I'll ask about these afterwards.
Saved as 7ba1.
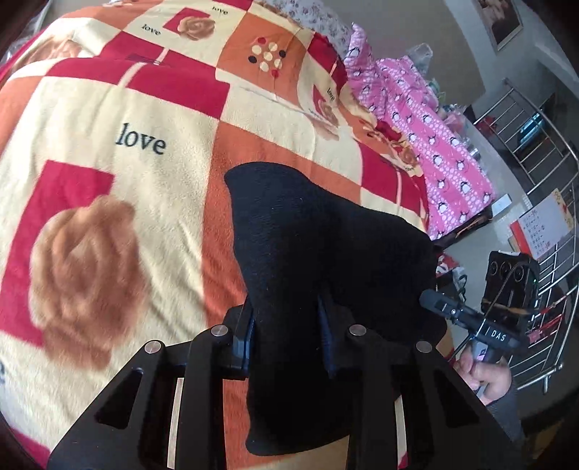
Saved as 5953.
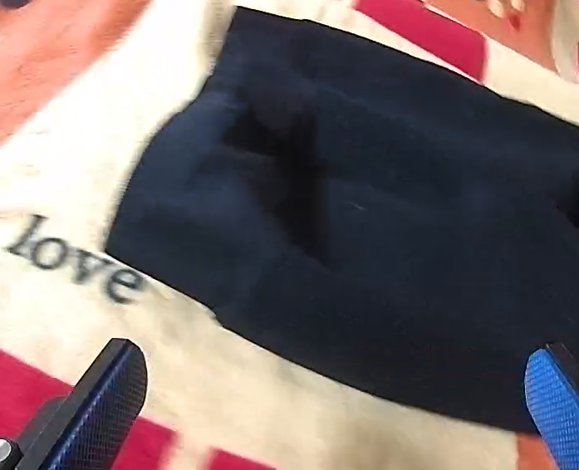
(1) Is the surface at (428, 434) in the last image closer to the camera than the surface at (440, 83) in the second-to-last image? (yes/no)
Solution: Yes.
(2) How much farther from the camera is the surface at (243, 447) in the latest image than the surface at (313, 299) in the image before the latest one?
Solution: 64mm.
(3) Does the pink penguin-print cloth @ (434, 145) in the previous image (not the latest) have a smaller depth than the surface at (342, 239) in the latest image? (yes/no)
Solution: No.
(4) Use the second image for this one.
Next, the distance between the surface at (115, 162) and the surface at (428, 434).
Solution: 189mm.
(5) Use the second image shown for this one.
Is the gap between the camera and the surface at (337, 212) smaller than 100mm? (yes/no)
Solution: No.
